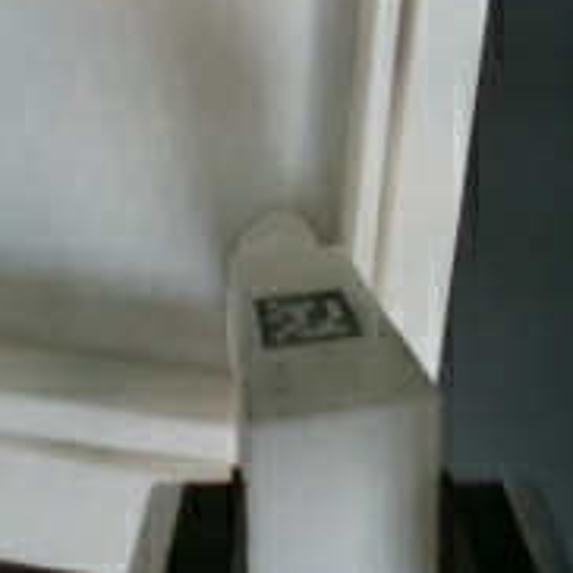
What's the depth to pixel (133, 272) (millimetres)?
Around 161 millimeters.
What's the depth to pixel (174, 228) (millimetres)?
Around 161 millimeters.
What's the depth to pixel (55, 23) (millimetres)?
Around 150 millimeters.
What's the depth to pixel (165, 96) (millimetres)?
Around 156 millimeters.
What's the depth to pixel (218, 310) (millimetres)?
Around 165 millimeters.
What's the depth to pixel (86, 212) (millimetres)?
Around 158 millimeters.
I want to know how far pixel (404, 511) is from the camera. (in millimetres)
Around 74 millimeters.
